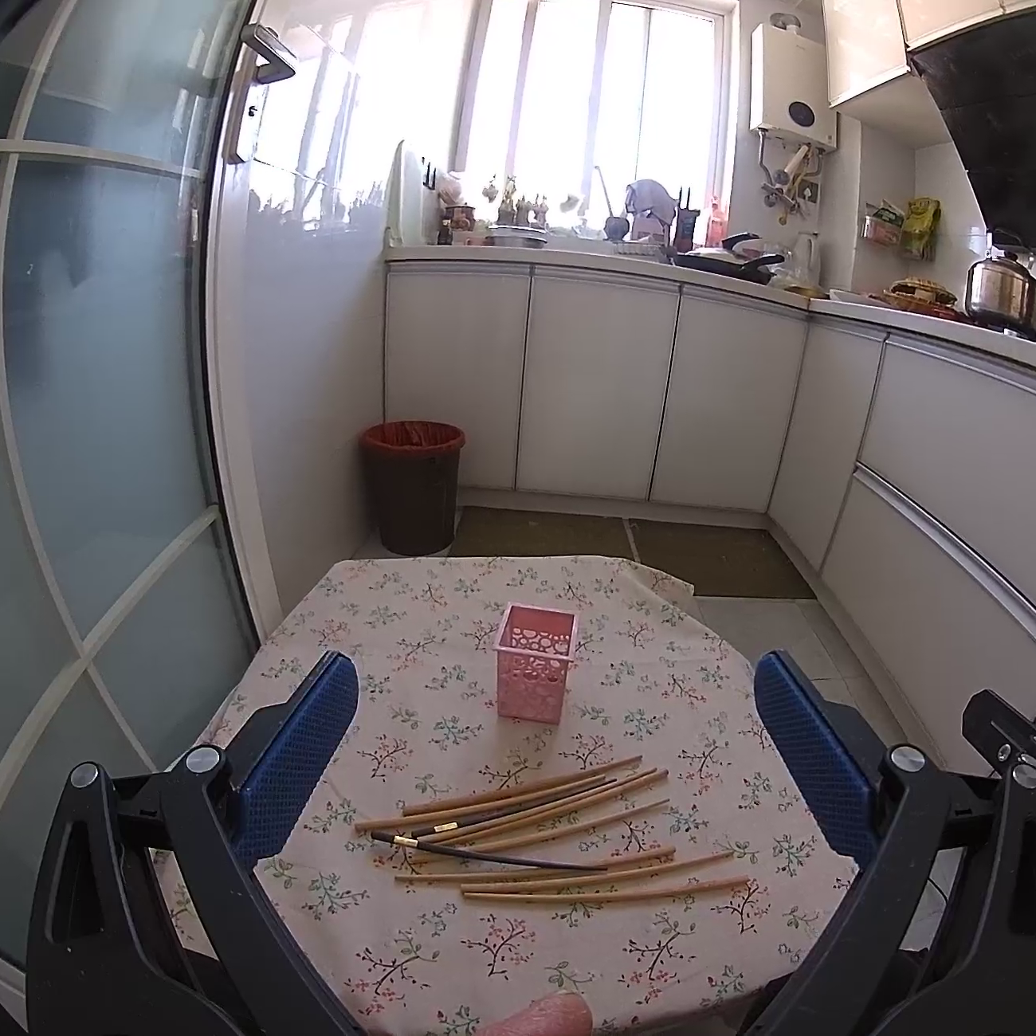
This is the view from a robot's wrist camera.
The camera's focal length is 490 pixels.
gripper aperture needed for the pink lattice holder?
Approx. 67 mm
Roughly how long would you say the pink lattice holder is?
Approx. 117 mm
